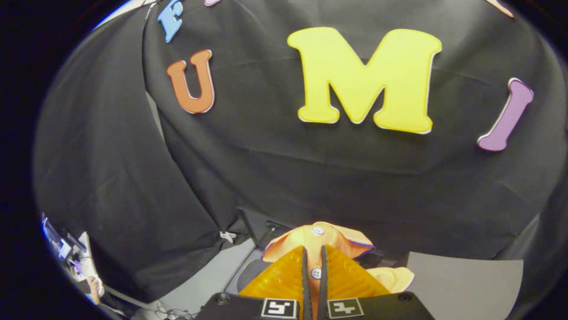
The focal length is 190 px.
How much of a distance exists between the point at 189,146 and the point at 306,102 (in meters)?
0.77

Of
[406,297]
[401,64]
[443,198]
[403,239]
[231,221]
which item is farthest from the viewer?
[231,221]

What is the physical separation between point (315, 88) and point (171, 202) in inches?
45.78

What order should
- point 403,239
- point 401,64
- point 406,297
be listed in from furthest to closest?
point 403,239, point 401,64, point 406,297

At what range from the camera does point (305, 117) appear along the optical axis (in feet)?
1.78

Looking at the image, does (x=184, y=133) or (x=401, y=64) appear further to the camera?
(x=184, y=133)

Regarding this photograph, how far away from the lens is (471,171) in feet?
1.17

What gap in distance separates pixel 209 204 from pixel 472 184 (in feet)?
4.82

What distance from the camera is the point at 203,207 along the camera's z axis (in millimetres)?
1266

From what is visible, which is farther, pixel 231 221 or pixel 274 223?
pixel 231 221

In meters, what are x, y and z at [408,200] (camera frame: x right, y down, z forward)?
(0.417, 0.156, 0.532)

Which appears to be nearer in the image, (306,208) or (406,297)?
(406,297)

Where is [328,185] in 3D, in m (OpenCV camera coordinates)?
(0.158, 0.103, 0.663)

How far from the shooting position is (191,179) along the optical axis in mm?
1140

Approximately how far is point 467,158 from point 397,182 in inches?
9.86

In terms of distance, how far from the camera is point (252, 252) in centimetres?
54.1

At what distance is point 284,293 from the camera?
0.07m

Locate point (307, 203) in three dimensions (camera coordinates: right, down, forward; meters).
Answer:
(0.096, 0.211, 0.787)

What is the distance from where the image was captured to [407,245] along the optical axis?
64.0 centimetres

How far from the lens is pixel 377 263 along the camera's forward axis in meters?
0.29

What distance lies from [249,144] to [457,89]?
71.2 centimetres

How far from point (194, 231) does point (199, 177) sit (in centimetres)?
50.9

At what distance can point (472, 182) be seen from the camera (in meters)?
0.37
